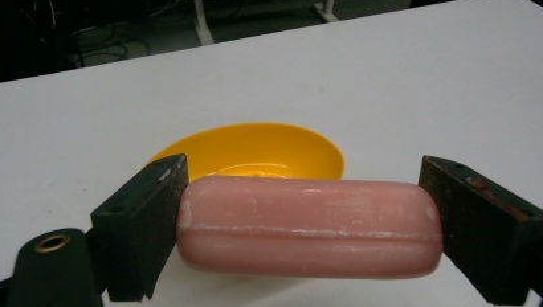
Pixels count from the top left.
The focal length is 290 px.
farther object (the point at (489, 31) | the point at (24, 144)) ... The point at (489, 31)
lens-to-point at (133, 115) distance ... 10.8 inches
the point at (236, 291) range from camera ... 7.3 inches
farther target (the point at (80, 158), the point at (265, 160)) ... The point at (80, 158)
